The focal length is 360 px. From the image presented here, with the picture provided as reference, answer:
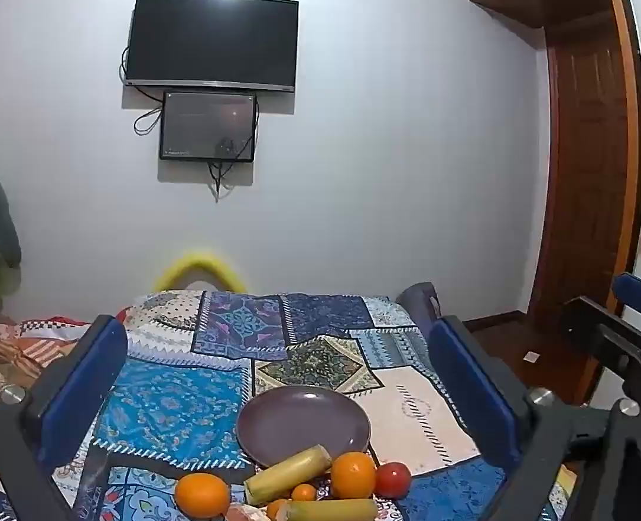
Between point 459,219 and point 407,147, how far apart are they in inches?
20.64

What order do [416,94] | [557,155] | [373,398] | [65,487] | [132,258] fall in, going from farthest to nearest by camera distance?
1. [557,155]
2. [416,94]
3. [132,258]
4. [373,398]
5. [65,487]

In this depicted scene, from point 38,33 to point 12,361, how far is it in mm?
1428

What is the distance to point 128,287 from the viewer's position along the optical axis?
4.828ft

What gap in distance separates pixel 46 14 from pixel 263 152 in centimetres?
127.2

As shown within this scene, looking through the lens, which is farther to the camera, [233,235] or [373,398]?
[233,235]

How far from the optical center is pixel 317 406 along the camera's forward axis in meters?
0.553

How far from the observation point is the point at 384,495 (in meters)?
0.381

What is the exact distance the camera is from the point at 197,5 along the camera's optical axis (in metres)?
1.183

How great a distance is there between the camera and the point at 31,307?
4.372 ft

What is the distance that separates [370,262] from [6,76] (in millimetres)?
2014

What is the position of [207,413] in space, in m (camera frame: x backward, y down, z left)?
(-0.509, 0.242, 0.167)

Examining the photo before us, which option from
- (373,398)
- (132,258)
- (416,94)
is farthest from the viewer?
(416,94)

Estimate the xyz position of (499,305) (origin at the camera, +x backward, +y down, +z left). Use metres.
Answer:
(-2.231, 0.327, -1.209)

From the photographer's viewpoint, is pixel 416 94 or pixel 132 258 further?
pixel 416 94

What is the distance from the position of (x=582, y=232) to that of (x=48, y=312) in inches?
115.39

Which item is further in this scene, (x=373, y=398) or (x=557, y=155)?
(x=557, y=155)

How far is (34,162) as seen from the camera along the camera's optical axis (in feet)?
3.885

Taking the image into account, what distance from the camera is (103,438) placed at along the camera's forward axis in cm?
38.3

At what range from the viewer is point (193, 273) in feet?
5.017

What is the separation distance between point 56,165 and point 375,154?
1479 mm

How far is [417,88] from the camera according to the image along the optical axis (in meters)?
1.647

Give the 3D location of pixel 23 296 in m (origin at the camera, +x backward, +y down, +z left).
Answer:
(-1.309, 0.229, 1.402)
